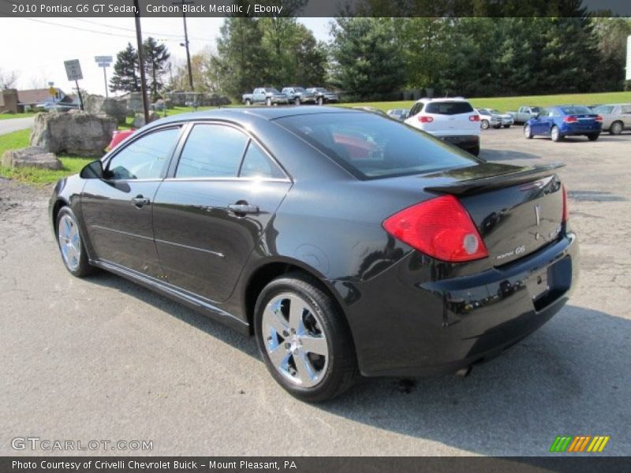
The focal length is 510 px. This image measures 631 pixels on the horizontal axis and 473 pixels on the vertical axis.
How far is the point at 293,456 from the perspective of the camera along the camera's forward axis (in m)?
2.49

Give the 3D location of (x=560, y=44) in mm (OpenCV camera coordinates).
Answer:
(27794, -21796, 57781)

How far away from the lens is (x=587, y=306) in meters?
4.09

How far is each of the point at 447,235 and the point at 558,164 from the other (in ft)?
4.08

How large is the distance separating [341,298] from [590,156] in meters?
15.3

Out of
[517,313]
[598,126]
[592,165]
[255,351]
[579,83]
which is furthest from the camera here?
[579,83]

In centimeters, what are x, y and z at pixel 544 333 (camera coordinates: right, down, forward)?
(163, 69, 363)

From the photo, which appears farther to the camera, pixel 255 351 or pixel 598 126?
pixel 598 126

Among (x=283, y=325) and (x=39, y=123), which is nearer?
(x=283, y=325)

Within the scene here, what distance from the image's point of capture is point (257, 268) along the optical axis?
300 centimetres

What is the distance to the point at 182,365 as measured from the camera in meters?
3.36

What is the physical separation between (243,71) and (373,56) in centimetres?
1742

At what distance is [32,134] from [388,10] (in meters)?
62.5

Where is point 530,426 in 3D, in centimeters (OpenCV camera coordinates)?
(111, 98, 262)

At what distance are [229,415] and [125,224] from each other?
2.01m

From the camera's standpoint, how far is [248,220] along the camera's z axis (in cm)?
303

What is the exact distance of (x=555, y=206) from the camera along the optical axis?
3.02 metres

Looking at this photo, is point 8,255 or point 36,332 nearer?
point 36,332

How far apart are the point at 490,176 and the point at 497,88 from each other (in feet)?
207

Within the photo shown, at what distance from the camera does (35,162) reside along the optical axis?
1193 cm

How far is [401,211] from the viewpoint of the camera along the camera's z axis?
96.4 inches

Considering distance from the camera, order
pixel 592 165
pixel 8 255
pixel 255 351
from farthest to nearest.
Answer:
pixel 592 165 → pixel 8 255 → pixel 255 351

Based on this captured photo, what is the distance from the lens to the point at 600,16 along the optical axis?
7438 cm
